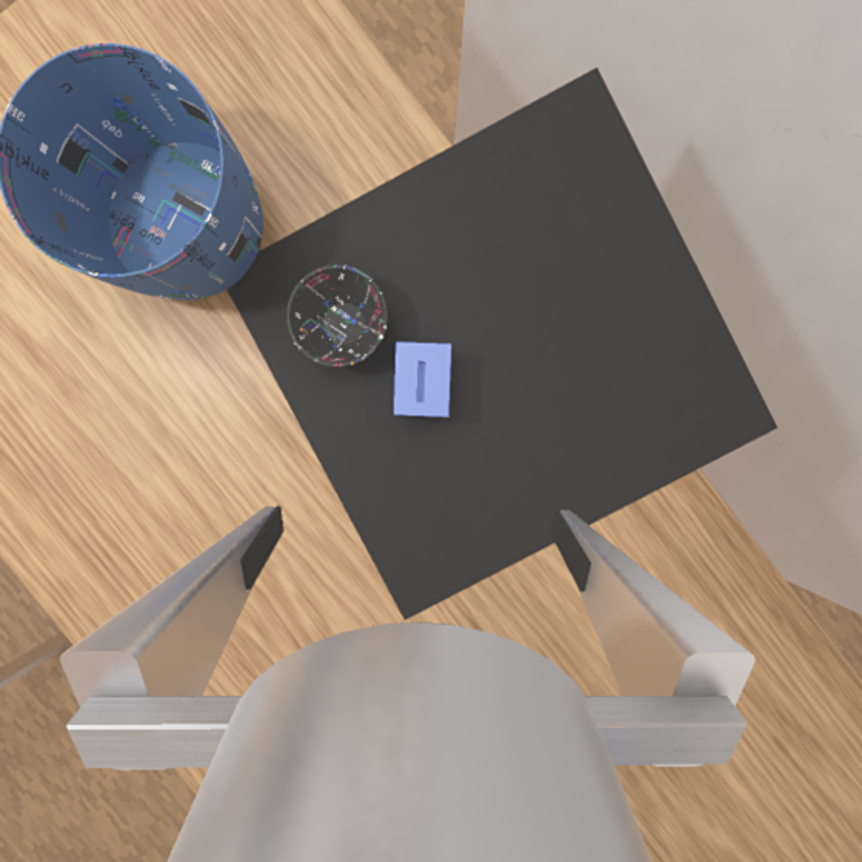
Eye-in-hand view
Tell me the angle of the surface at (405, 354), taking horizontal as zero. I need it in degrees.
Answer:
about 0 deg
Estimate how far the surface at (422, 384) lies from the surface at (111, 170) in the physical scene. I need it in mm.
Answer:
about 357 millimeters
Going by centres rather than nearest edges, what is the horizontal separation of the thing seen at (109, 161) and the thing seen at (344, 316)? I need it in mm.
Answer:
about 183 millimeters
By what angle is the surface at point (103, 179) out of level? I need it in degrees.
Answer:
about 77 deg
